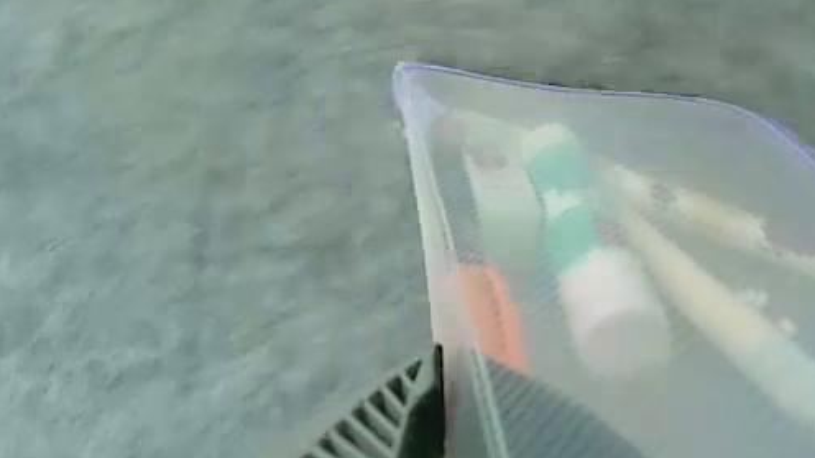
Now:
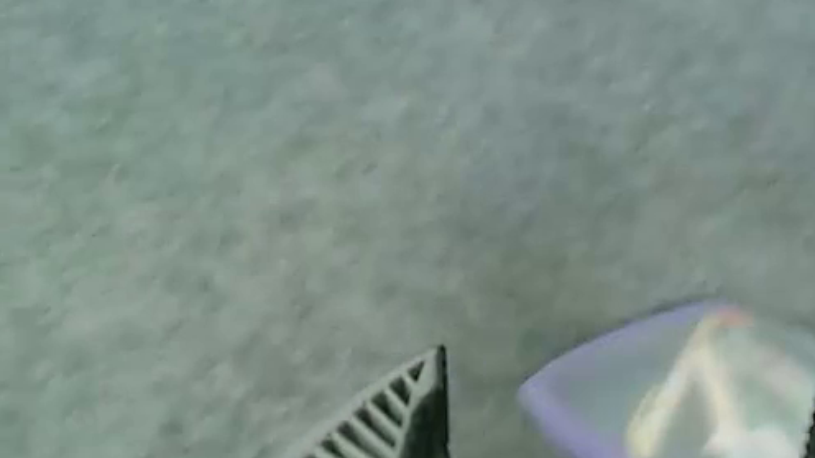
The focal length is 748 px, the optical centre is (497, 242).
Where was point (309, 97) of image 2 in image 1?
out of view
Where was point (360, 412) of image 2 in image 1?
on the gripper
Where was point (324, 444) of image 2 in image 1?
on the gripper
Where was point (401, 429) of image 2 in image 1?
on the gripper
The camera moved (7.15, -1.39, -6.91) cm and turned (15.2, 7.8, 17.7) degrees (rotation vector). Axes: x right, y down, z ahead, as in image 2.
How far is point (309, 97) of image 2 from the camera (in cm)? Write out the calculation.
Same point in image 1: out of view, so can't triangulate
Depth: about 33.4 cm
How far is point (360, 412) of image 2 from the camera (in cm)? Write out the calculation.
Same point in image 1: it moves with the camera, so can't triangulate
Depth: about 11.2 cm
